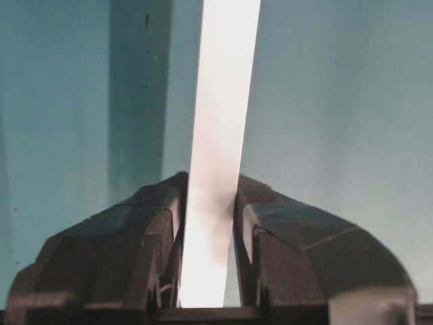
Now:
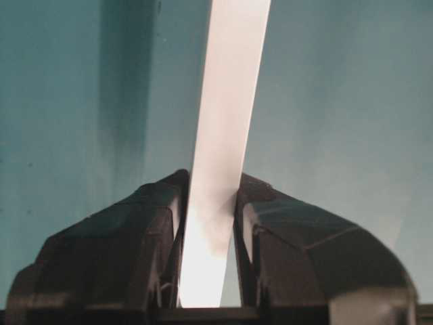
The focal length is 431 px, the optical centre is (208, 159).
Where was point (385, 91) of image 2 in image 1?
[411, 102]
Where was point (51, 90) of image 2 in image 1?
[27, 134]
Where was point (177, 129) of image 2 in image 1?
[174, 167]
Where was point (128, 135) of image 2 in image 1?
[118, 179]
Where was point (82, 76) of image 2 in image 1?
[61, 116]
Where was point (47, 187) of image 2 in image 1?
[29, 247]
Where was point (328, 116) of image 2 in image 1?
[347, 137]
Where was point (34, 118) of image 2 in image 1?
[10, 167]
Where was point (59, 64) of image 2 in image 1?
[34, 104]
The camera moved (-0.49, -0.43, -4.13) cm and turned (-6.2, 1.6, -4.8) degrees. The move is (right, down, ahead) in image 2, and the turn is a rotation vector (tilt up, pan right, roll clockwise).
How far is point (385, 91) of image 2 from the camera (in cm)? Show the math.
Same point in image 1: (411, 102)
Lens distortion: small
With the camera's turn undone = (411, 102) rotated by (6.2, -1.6, 4.8) degrees = (406, 72)
Disparity in x = 406 - 385 = 21 px
Pixels from centre = 406 - 208 = 198 px
Depth = (focal length * move right - pixels from centre * move ahead) / disparity = (431 * (-0.49) - 198 * (-4.13)) / 21 = (-211.19 - (-817.74)) / 21 = 606.55 / 21 = 28.9 cm
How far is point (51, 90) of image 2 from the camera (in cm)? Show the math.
Same point in image 1: (27, 134)
Lens distortion: small
With the camera's turn undone = (27, 134) rotated by (6.2, -1.6, 4.8) degrees = (15, 70)
Disparity in x = 15 - 51 = -36 px
Pixels from centre = 15 - 208 = -193 px
Depth = (focal length * move right - pixels from centre * move ahead) / disparity = (431 * (-0.49) - (-193) * (-4.13)) / (-36) = (-211.19 - 797.09) / (-36) = -1008.28 / (-36) = 28.0 cm
